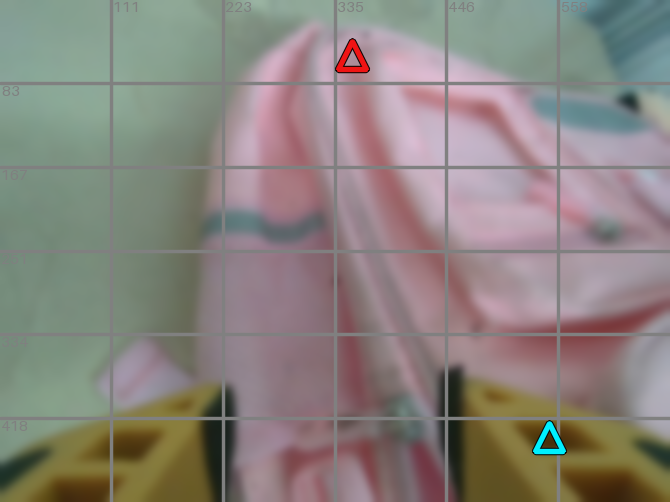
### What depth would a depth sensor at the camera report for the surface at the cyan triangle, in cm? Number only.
7.2

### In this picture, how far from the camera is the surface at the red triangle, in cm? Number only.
19.5

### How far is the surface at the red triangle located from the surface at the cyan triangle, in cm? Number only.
17.8

